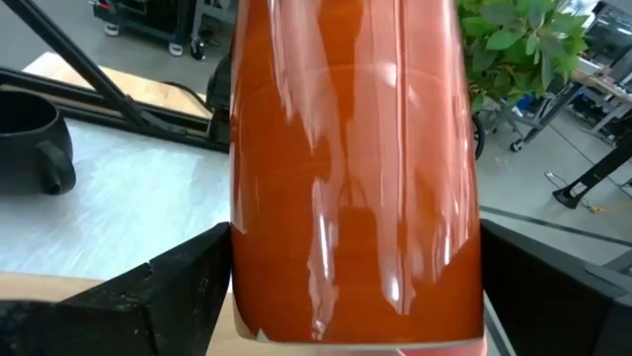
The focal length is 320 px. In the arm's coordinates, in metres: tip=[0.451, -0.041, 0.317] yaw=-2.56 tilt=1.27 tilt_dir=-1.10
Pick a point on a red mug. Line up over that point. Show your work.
Red mug: pixel (356, 169)
Where the gripper would land: (348, 233)
Error right in the picture ≈ -0.014 m (as if seen from straight overhead; perspective puts the point's pixel right of the landing spot)
Error up in the picture ≈ -0.015 m (as if seen from straight overhead; perspective puts the point's pixel above the landing spot)
Picture right, in the arm's axes = (cos(yaw), sin(yaw)) = (cos(-2.56), sin(-2.56)) = (-0.836, -0.549)
Picture up, in the arm's axes = (-sin(yaw), cos(yaw)) = (0.549, -0.836)
Move = error right * picture right + error up * picture up = -0.014 * (-0.836, -0.549) + (-0.015) * (0.549, -0.836) = (0.003, 0.020) m
Goal = tip + move = (0.451, -0.041) + (0.003, 0.020) = (0.454, -0.021) m
Distance to move = sqrt(0.003^2 + 0.020^2) = 0.02022 m
Already lined up (within 0.02 m)? 0.02022 >= 0.02, so no
